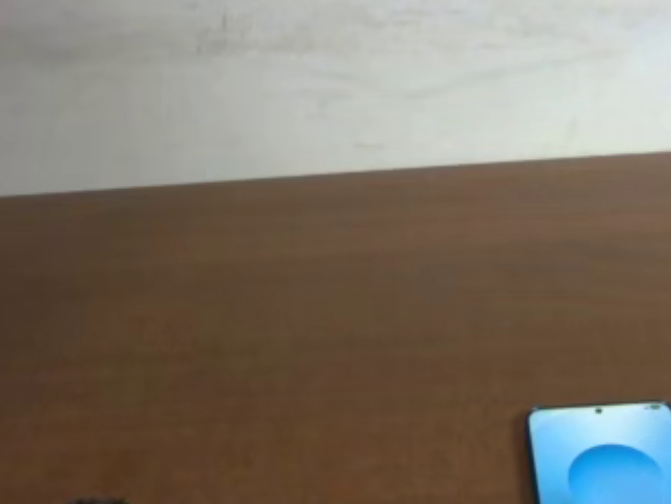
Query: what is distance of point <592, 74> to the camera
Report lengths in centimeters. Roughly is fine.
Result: 57 centimeters.
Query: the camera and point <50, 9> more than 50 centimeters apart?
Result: Yes.
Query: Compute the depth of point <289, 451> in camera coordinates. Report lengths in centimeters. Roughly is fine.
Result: 35 centimeters.
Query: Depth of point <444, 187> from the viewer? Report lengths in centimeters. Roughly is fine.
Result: 60 centimeters.
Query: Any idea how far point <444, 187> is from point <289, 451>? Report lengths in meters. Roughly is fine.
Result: 0.32 meters.
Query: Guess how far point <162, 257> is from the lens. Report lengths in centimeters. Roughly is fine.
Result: 56 centimeters.
